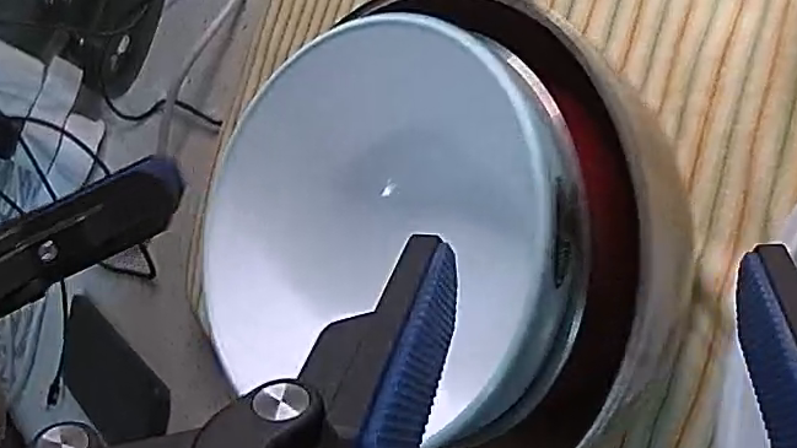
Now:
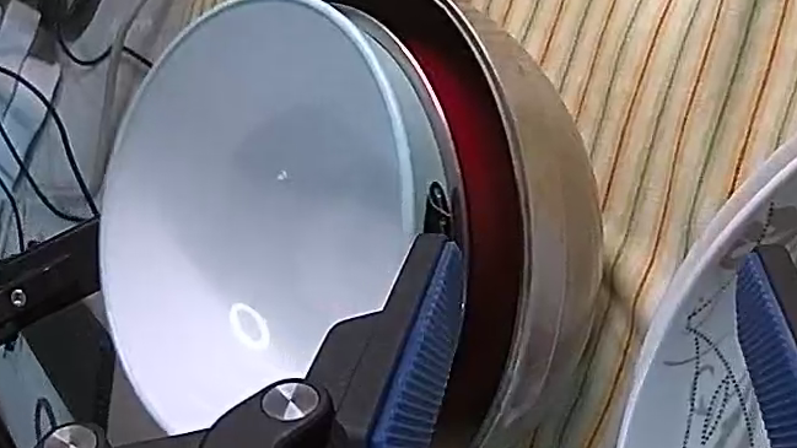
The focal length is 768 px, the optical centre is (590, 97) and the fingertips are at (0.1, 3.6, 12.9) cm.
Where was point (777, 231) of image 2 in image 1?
out of view
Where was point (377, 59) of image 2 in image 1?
[504, 74]
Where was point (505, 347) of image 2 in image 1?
[619, 348]
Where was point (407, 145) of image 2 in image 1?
[538, 155]
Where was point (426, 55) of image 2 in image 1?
[542, 71]
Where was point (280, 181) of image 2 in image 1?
[384, 199]
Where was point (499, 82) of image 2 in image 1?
[612, 94]
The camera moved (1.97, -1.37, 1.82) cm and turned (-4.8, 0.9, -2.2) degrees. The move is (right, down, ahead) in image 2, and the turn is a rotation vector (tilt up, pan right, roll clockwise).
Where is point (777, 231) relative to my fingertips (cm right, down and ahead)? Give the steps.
In image 1: out of view, so can't triangulate
Depth by eye ≈ 14.0 cm
Right of the camera = (x − centre x) × depth / focal length = (777 − 590) × 14.0 / 768 = 3.4 cm
Down from the camera = (y − centre y) × depth / focal length = (231 − 97) × 14.0 / 768 = 2.4 cm
Offset = (right, down, depth) − fingertips = (3.4, 2.4, 14.0) − (0.1, 3.6, 12.9) = (3.3, -1.2, 1.1) cm
If I closed now, would that point be between the fingertips? maybe
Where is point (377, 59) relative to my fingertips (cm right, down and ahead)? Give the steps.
In image 1: (504, 74)
Lens distortion: small
With the camera's turn undone = (504, 74) rotated by (4.8, -0.9, 2.2) degrees = (493, 6)
Disparity in x = 493 − 377 = 116 px
Pixels from centre = 493 − 590 = -97 px
Depth = (focal length × move right − pixels from centre × move ahead) / disparity = (768 × 1.97 − (-97) × 1.82) / 116 = (1512.96 − (-176.54)) / 116 = 1689.5 / 116 = 14.6 cm
Right of the camera ≈ -4.2 cm
Down from the camera ≈ -0.7 cm
Offset = (right, down, depth) − fingertips = (-4.2, -0.7, 14.6) − (0.1, 3.6, 12.9) = (-4.3, -4.3, 1.7) cm
If I closed now, would that point be between the fingertips? no
